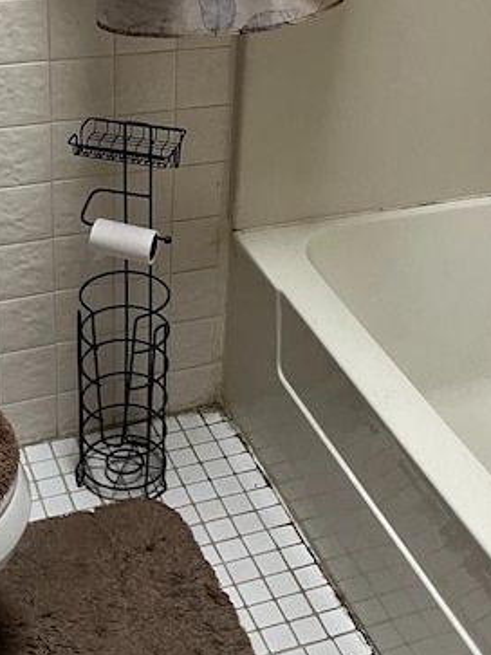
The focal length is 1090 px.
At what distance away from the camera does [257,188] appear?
77.1 inches

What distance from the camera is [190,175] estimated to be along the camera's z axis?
1.91 m

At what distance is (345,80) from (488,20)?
0.30 metres

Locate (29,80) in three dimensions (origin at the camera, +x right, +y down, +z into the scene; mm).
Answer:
(-346, -394, 1698)

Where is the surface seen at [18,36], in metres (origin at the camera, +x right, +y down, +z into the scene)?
(-0.35, -0.45, 1.65)

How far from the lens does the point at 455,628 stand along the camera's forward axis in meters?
1.54

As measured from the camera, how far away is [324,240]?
6.62ft

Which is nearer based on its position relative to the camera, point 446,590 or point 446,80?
point 446,590

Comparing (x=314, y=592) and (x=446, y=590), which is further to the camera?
(x=314, y=592)

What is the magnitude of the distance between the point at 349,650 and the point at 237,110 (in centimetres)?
89

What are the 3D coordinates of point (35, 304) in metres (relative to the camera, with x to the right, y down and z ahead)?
(-0.37, -0.04, 1.93)

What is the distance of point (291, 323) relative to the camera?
1847 mm

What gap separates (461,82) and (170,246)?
623 millimetres

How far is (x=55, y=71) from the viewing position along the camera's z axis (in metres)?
1.71

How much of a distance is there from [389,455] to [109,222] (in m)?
0.57

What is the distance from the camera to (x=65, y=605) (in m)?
1.79

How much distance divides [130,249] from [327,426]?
424 millimetres

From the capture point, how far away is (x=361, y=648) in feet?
5.86

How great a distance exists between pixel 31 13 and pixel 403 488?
901mm

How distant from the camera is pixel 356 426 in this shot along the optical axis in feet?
5.58

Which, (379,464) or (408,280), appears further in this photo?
(408,280)
